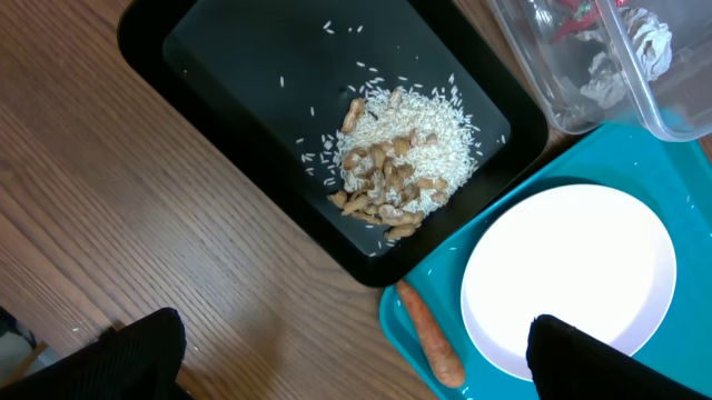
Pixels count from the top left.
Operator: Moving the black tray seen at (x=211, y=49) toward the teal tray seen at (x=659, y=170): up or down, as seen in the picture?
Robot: Down
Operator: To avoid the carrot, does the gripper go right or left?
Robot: Left
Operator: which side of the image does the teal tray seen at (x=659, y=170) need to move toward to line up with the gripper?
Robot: Left
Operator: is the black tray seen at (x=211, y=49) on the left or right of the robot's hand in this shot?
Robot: Left
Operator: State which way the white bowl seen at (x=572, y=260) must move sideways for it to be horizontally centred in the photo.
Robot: Left
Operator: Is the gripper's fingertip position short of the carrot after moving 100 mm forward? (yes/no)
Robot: Yes
